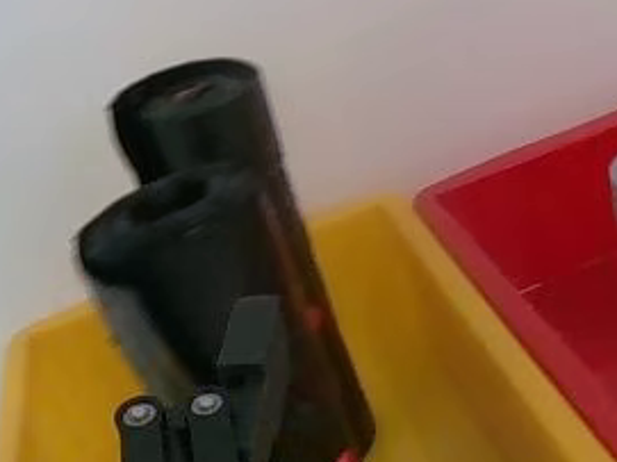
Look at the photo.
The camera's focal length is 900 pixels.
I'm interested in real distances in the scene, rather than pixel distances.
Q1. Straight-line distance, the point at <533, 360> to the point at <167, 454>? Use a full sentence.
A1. The point at <167, 454> lies at a distance from the point at <533, 360> of about 16.7 cm.

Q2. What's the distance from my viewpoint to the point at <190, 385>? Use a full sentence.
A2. The photo places the point at <190, 385> at a depth of 22.4 cm.

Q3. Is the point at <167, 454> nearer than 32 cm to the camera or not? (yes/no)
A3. yes

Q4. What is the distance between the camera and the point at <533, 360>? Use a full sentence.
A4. The distance between the lens and the point at <533, 360> is 28.9 cm.

